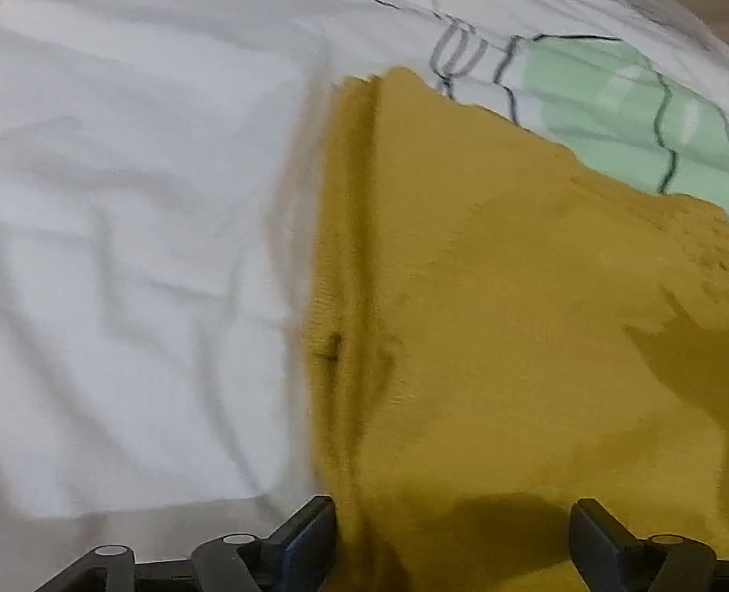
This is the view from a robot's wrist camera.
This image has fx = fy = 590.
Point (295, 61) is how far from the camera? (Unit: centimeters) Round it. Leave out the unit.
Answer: 24
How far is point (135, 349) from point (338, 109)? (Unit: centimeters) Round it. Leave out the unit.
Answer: 13
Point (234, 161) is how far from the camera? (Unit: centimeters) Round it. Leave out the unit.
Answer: 20
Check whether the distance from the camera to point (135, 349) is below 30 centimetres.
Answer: Yes
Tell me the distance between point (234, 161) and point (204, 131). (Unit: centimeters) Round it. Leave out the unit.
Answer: 2
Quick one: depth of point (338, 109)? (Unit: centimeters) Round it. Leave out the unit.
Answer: 23
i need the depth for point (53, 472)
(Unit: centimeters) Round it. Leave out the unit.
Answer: 12
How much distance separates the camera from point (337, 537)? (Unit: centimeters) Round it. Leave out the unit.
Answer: 13
